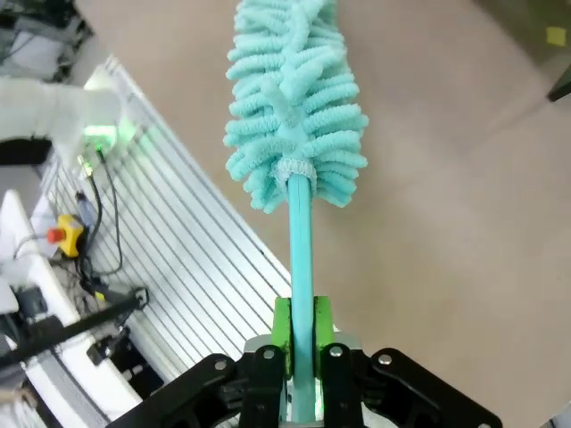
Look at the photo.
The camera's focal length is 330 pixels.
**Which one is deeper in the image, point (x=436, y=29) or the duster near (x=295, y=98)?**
Point (x=436, y=29).

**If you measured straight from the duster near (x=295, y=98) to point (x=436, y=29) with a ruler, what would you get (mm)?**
About 282 millimeters.

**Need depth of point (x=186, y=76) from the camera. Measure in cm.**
About 43.3 centimeters.

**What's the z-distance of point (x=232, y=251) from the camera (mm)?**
About 593 millimeters.

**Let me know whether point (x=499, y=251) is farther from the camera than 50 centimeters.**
No.

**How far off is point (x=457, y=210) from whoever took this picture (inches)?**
About 12.2 inches.

